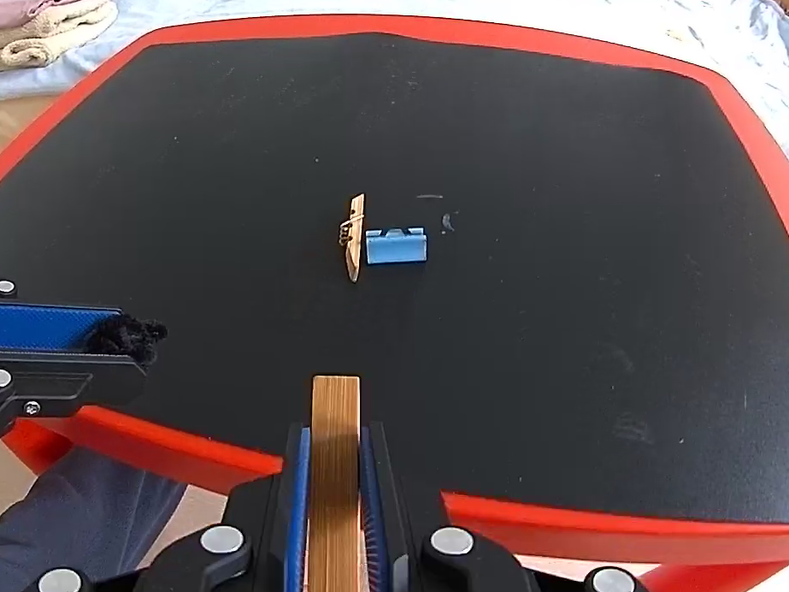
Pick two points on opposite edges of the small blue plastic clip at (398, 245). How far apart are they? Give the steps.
Real span ≈ 3.3 cm
Edge pixels: (365, 248), (427, 244)
Apparent span = √((427 − 365)² + (248 − 244)²) = 62 px
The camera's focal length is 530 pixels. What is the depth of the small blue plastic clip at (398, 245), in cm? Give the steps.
Depth = focal length × real span ÷ apparent span = 530 × 3.3 ÷ 62 = 28.2 cm
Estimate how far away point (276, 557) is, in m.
0.07
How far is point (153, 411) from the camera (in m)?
0.23
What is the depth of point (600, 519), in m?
0.18
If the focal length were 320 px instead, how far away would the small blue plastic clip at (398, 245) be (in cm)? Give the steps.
Depth = focal length × real span ÷ apparent span = 320 × 3.3 ÷ 62 = 17.0 cm
